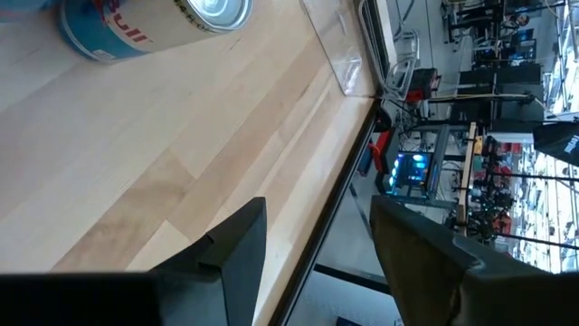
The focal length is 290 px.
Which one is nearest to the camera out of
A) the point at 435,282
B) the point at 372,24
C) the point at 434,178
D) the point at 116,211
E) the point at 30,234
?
the point at 435,282

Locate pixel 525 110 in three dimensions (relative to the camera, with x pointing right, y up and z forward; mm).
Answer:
(2458, 550, 2998)

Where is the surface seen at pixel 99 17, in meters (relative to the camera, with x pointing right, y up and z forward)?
(-0.112, 0.088, 0.175)

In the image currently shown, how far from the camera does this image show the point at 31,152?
0.196 metres

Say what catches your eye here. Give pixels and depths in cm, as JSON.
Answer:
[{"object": "teal can", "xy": [148, 22], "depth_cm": 15.8}]

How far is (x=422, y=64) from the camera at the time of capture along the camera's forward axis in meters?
3.608

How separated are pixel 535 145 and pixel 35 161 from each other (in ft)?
10.448

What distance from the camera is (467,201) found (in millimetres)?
2822

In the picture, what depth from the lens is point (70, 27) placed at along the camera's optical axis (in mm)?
198

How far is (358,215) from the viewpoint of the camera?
105.17 inches

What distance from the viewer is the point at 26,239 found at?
0.648 feet

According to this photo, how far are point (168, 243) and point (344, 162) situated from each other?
38.3cm

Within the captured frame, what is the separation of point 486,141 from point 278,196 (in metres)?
3.624

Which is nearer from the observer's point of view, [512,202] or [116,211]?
[116,211]

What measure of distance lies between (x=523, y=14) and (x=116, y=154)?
542.0 cm

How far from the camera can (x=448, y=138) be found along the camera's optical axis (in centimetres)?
321.0

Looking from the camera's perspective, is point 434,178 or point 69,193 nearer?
point 69,193

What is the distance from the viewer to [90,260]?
0.231 metres
